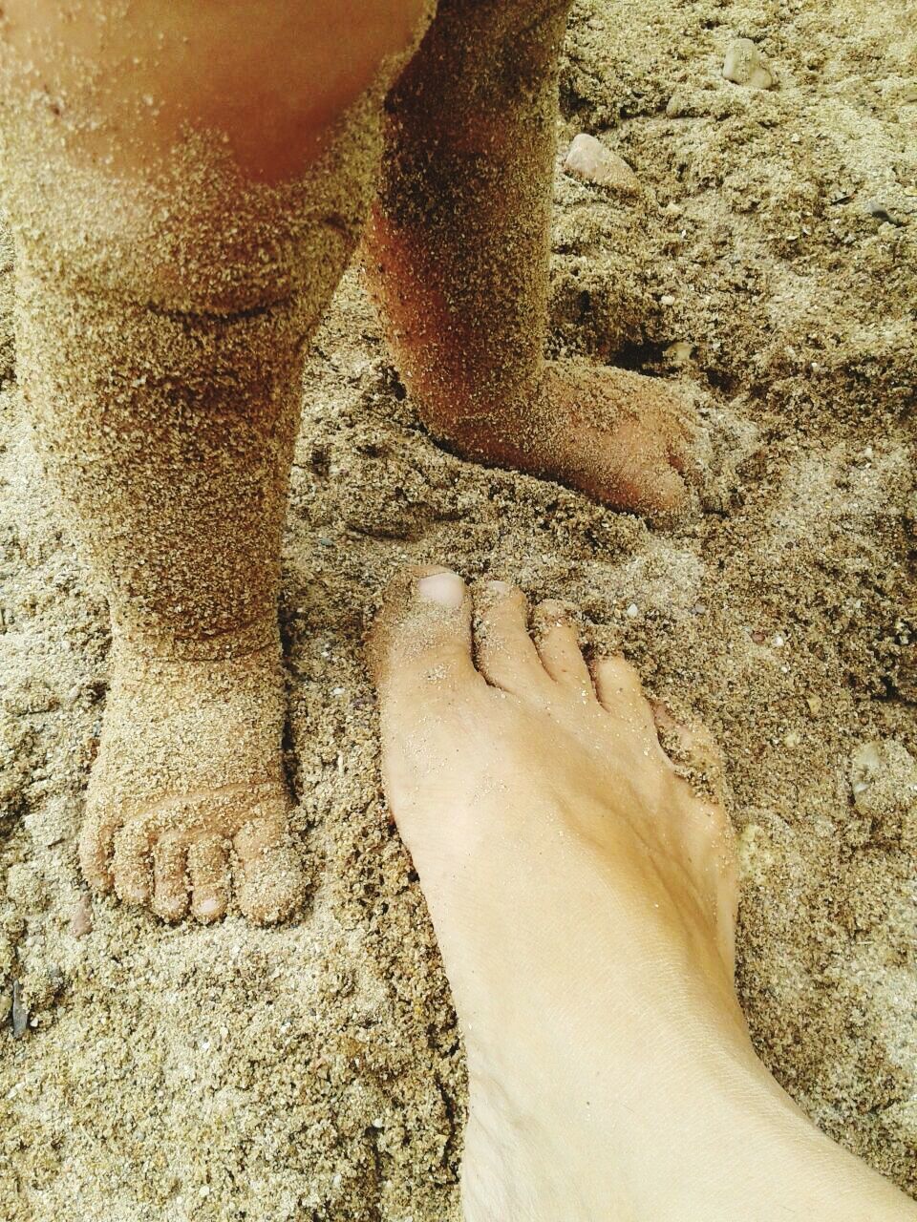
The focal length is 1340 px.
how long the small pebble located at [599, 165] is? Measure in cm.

Approximately 2.4 cm

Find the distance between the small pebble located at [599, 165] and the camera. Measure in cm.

Approximately 39.7 cm

